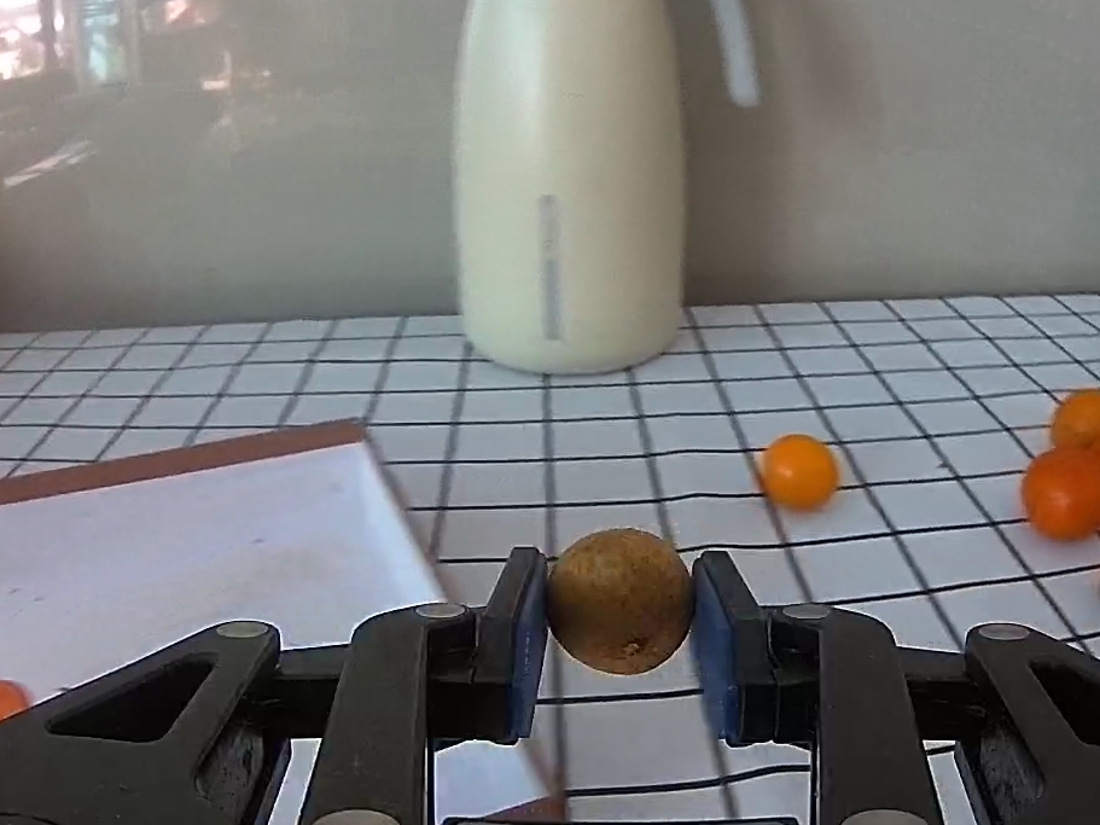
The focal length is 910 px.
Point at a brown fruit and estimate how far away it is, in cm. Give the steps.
Location: (620, 599)
Endpoints: (620, 528), (620, 675)
Size in the image = 675 − 528 = 147 px
Real size ≈ 2.2 cm
Depth = focal length × real size ÷ size in the image = 910 × 2.2 ÷ 147 = 13.6 cm
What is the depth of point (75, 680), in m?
0.262
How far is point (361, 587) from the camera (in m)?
0.324
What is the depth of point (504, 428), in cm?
45.3
